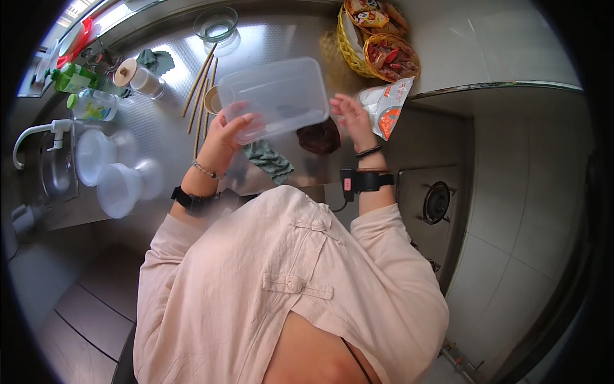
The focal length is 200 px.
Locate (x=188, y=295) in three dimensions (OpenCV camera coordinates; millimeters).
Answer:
(-114, 97, 156)

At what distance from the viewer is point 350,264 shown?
22.0 centimetres

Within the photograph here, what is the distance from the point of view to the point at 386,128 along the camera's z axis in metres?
0.410

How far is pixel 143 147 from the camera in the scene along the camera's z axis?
40.0 centimetres

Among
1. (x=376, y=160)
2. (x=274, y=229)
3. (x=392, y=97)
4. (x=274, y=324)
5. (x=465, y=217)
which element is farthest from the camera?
(x=465, y=217)

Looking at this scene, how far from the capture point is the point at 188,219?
0.889 feet

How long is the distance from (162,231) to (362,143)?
0.389 m

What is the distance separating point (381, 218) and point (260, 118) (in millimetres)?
289

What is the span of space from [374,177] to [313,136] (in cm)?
21.4

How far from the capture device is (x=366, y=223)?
1.223ft

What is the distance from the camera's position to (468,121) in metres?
0.573

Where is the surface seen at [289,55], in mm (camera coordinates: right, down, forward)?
(-50, -586, 641)

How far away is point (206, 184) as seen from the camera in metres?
0.279

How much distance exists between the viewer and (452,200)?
0.669 metres

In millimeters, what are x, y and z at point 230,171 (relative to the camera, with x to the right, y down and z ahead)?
(-250, -96, 658)

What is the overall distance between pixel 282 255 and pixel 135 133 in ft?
1.768

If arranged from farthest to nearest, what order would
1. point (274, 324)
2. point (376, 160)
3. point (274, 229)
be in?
point (376, 160)
point (274, 229)
point (274, 324)

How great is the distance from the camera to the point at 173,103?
39.8 cm

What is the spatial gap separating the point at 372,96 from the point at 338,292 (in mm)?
473

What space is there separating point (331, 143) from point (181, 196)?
39.0cm

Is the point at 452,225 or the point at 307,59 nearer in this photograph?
the point at 307,59

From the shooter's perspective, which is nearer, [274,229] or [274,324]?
[274,324]
